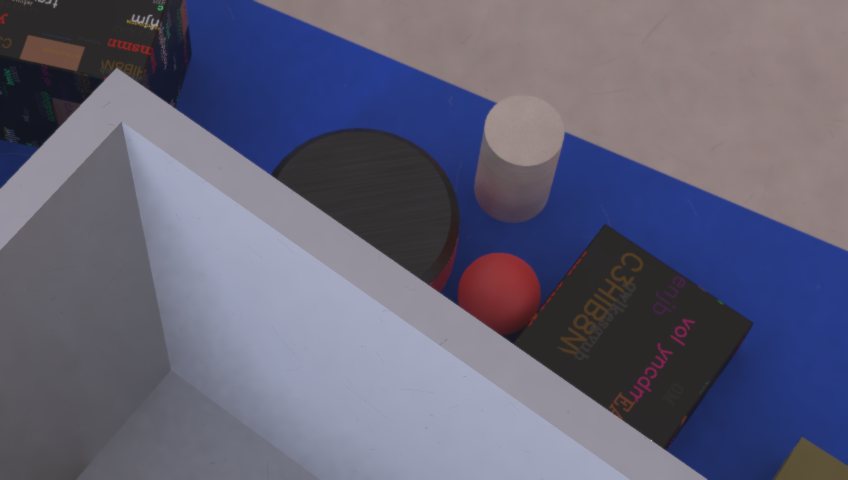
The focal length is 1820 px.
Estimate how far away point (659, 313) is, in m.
0.760
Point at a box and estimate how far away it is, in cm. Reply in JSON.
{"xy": [634, 336], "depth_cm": 75.5}
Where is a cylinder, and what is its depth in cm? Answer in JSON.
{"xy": [518, 158], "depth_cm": 75.7}
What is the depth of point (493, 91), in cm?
174.9
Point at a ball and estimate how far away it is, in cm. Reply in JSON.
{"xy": [500, 292], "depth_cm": 75.4}
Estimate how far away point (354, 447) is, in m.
0.681
